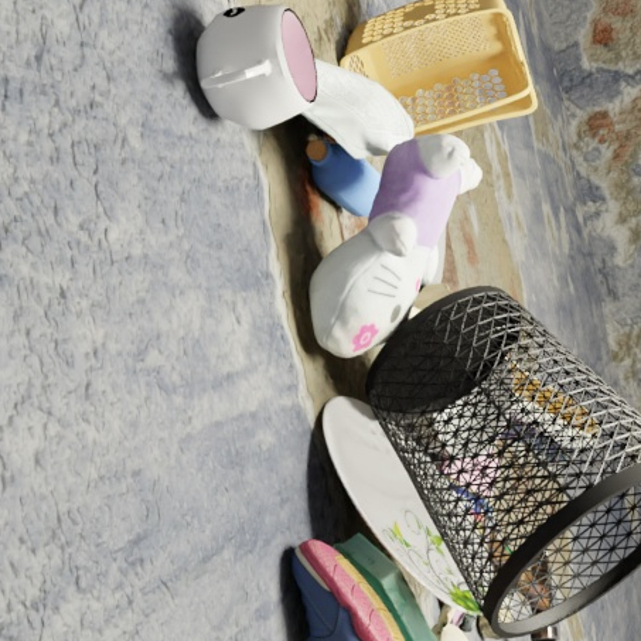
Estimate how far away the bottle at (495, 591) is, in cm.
151.3
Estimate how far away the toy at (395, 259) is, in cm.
112.1
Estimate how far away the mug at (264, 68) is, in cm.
95.7
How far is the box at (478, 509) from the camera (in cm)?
142.8
